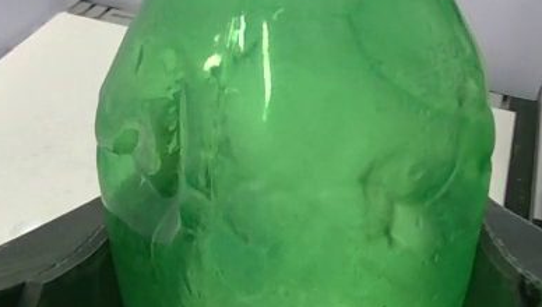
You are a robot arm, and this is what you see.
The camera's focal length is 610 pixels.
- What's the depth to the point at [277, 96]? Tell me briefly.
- Close to 7.1 cm.
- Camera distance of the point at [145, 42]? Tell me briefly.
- Roughly 7.9 cm.
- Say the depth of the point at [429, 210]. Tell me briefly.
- Roughly 7.9 cm from the viewpoint.
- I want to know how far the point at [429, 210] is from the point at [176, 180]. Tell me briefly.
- 3.3 cm
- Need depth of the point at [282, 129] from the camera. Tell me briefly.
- Around 7.2 cm.
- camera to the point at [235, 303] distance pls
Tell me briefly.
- Depth: 8.2 cm.
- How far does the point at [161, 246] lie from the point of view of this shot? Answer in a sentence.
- It's about 8.4 cm away.
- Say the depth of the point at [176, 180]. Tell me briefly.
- Around 7.9 cm.
